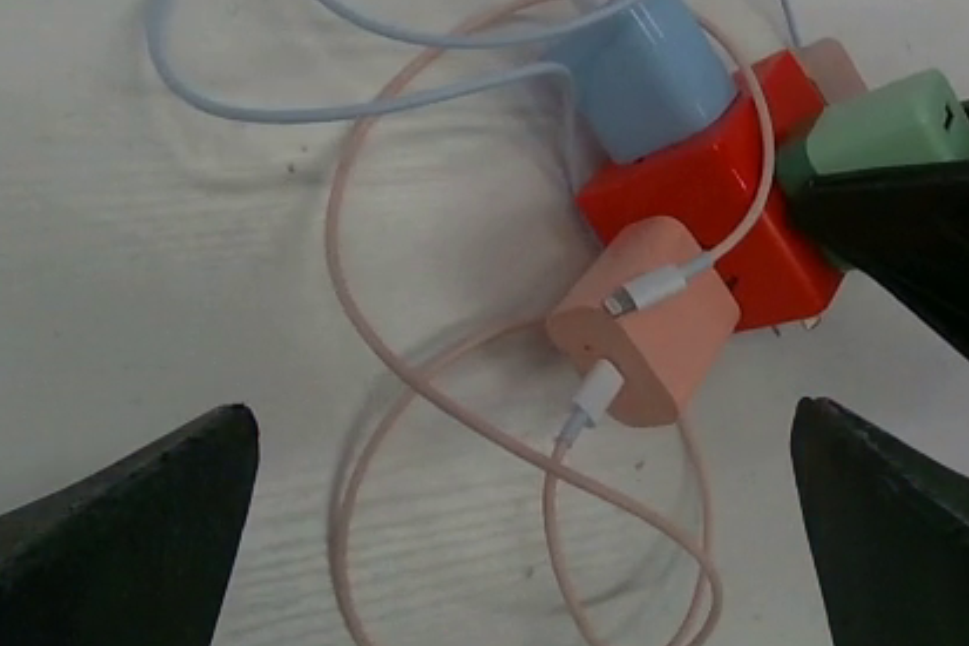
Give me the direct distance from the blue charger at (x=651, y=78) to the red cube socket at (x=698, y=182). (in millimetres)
Approximately 31 millimetres

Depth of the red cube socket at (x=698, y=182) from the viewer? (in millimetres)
Approximately 244 millimetres

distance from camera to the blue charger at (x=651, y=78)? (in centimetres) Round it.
Approximately 25 centimetres

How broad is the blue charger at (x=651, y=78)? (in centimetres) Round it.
Approximately 4 centimetres

